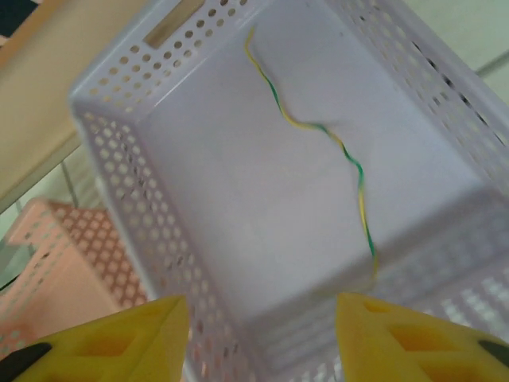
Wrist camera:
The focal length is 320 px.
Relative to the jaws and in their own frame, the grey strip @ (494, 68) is 182 millimeters to the right, 52 millimeters up and 191 millimeters forward.
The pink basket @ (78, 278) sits 358 millimeters from the gripper's fingertips.
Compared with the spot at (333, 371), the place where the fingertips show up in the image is higher.
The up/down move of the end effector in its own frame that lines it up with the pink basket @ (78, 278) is 185 millimeters down.
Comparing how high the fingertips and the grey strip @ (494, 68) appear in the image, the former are lower.
